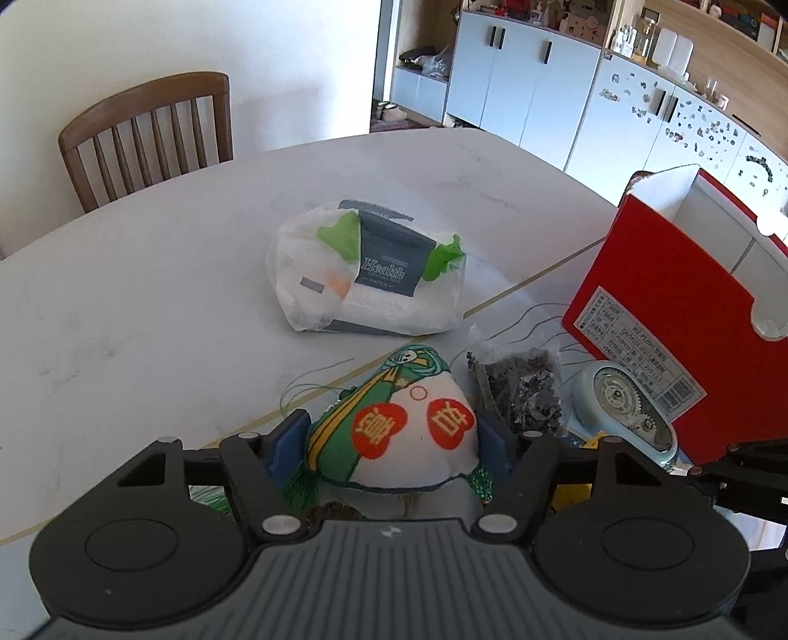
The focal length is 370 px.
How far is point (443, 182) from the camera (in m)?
0.349
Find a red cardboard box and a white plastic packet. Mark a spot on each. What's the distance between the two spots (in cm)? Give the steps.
Red cardboard box: pixel (682, 296), depth ~ 15.3 cm
White plastic packet: pixel (354, 265), depth ~ 19.8 cm
Difference in the image plane ~ 17.9 cm
Depth difference = 19.8 - 15.3 = 4.5 cm
Straight-line distance = sqrt(difference in the image plane**2 + depth difference**2) = sqrt(17.9**2 + 4.5**2) = 18.5 cm
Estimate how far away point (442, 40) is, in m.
2.234
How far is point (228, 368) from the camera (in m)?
0.191
